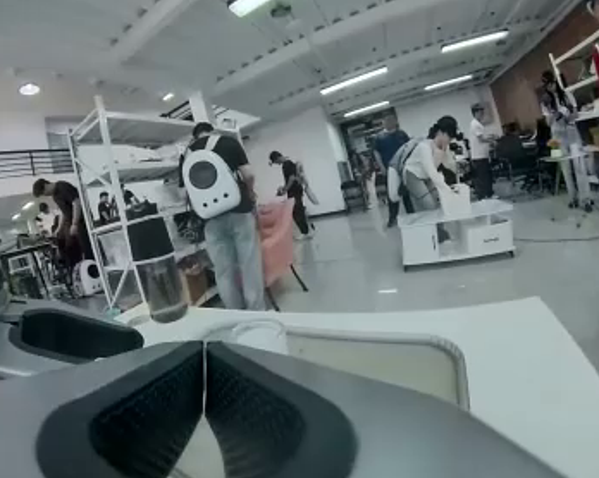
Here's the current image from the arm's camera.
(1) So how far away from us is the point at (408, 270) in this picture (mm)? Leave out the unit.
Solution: 2278
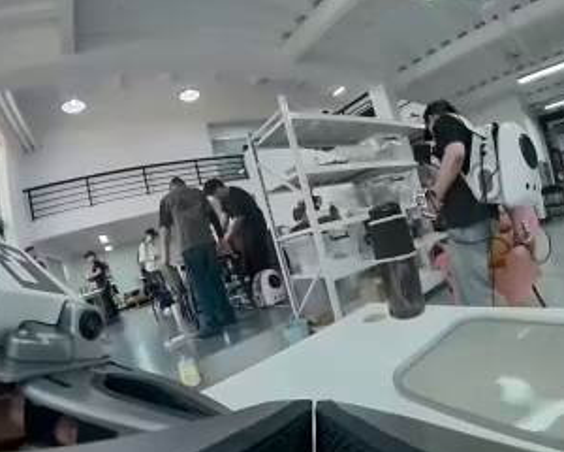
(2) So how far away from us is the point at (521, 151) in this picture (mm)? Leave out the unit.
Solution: 1038
